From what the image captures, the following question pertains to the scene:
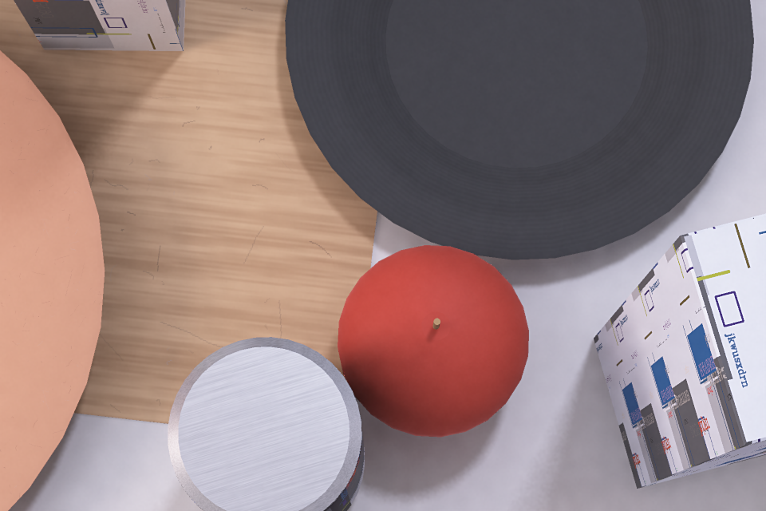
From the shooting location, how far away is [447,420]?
0.61 meters

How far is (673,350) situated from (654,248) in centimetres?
15.9

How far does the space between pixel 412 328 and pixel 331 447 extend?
0.08m

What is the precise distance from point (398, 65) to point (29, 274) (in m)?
0.18

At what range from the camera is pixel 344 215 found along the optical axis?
676 millimetres

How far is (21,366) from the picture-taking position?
65.0 centimetres

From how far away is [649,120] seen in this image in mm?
676

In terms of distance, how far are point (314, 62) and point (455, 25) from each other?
0.213ft

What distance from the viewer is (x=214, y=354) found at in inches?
21.40

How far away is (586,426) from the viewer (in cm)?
65.8

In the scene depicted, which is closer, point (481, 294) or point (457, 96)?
point (481, 294)

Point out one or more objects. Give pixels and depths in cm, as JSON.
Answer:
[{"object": "can", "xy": [266, 430], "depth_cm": 53.5}]

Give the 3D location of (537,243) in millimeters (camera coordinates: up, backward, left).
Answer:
(5, -657, -64)

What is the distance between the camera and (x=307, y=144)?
0.68 m

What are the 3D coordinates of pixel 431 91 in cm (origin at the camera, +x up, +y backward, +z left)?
(7.1, -68.3, -2.1)

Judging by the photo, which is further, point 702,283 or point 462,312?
point 462,312

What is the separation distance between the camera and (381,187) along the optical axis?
662 mm

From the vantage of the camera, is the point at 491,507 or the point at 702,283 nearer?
the point at 702,283
